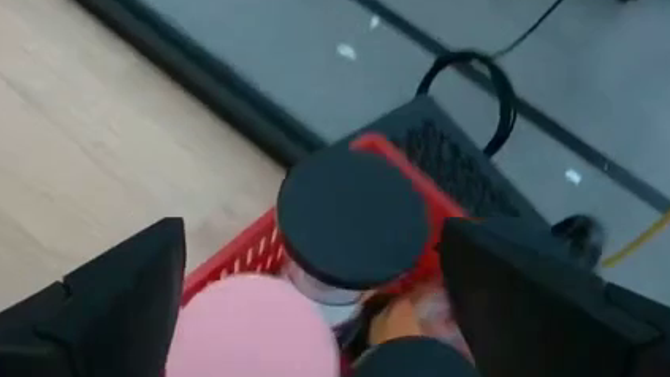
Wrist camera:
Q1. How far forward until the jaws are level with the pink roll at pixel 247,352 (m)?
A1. about 0.009m

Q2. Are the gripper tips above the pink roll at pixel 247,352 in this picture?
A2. yes

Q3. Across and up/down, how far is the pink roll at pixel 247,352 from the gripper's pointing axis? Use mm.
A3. left: 14mm, down: 39mm

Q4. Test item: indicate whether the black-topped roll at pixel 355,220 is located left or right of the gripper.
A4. right

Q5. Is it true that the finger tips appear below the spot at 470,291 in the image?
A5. no

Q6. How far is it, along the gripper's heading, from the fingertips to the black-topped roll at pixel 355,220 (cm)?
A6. about 4.2cm

